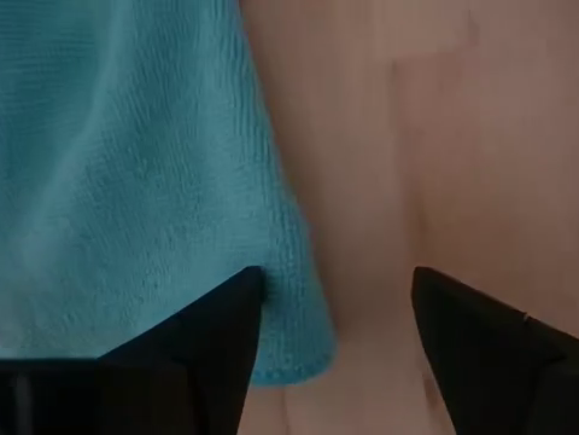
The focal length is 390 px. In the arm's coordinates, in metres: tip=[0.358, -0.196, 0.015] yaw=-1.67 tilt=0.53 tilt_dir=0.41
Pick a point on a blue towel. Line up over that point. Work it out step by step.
Blue towel: at (106, 197)
Spot straight below the gripper: (355, 285)
Gap right in the image: about -0.076 m
Gap up in the image: about 0.029 m
Image right, in the arm's axes = (cos(yaw), sin(yaw)) = (cos(-1.67), sin(-1.67)) = (-0.099, -0.995)
Image up, in the arm's axes = (-sin(yaw), cos(yaw)) = (0.995, -0.099)
Move = gap right * image right + gap up * image up = -0.076 * (-0.099, -0.995) + 0.029 * (0.995, -0.099) = (0.036, 0.073) m
Target = tip + move = (0.358, -0.196) + (0.036, 0.073) = (0.394, -0.123) m
Length of the move = sqrt(0.036^2 + 0.073^2) = 0.081 m
Already lined up (within 0.02 m)? 0.081 >= 0.02, so no
